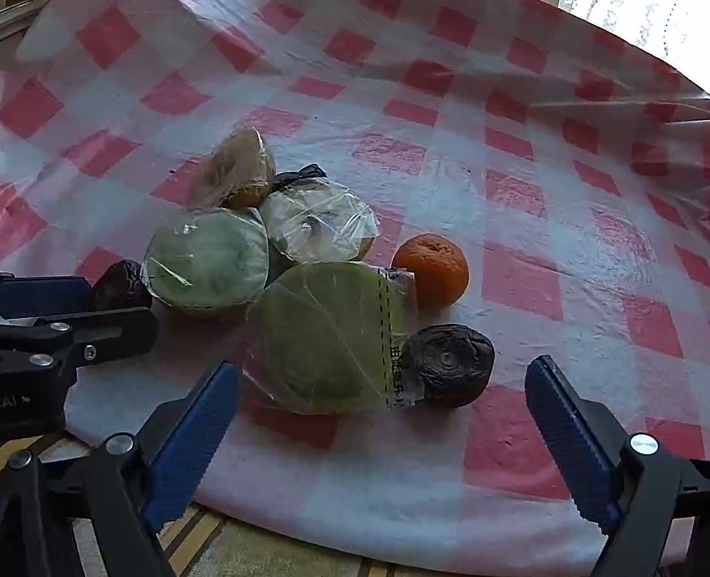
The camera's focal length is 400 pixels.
Question: What is the distance between the camera and point 486,233? [inches] No need to be exact. Number only.
Answer: 10

Question: How far back is point 229,160 relative to point 75,283, as seen by the camera? [inches] No need to be exact. Number only.
Answer: 2

Question: Which sits in front relative to the camera, the orange at 432,270 or point 575,244?
Answer: orange at 432,270

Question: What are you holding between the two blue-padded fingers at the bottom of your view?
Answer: nothing

Question: Distance of the wrapped green fruit at 326,338 from the lens? [inches] No need to be exact. Number only.
Answer: 6

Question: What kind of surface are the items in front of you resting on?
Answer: a red and white checkered cloth

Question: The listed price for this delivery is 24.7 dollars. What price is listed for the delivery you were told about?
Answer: 24.7 dollars

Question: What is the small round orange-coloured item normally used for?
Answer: eating

